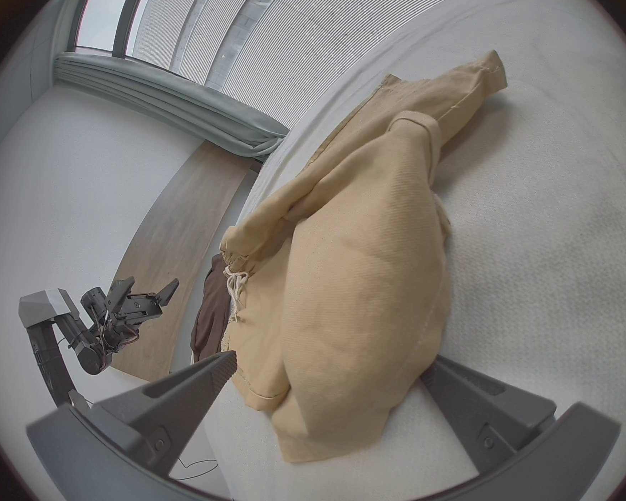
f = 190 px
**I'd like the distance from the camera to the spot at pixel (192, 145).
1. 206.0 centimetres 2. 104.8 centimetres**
2

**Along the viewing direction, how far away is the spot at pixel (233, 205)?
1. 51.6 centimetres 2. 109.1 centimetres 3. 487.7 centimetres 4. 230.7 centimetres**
2

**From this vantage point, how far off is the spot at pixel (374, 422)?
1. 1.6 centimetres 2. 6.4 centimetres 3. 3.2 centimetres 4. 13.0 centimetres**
2

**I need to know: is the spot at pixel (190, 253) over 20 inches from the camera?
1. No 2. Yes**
2

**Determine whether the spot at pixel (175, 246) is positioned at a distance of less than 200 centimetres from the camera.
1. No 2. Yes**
2

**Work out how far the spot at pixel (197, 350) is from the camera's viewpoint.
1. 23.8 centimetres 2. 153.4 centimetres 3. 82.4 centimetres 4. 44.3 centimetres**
4

